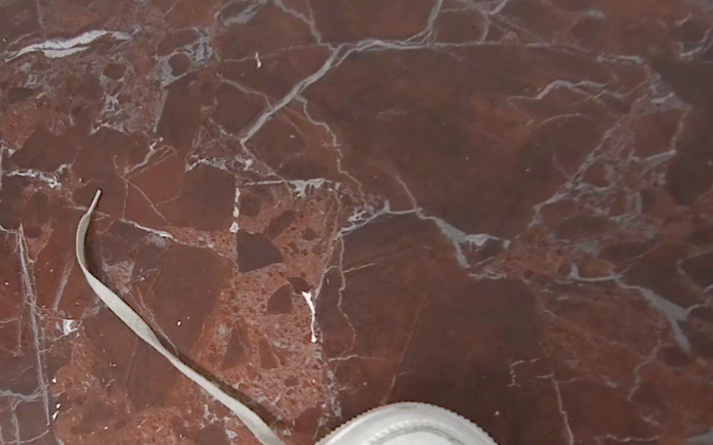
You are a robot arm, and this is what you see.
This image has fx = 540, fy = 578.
Between the surface at (616, 392) and the surface at (118, 273), the one more in the foreground is the surface at (616, 392).
Relative to the camera, the surface at (507, 209) sits at a depth of 297 millimeters.
The z-distance from the camera to the surface at (25, 363) is 294 millimeters.
From where the picture was taken, the surface at (591, 293) is about 275 millimeters away.
The surface at (503, 281) is at a depth of 281 millimeters.
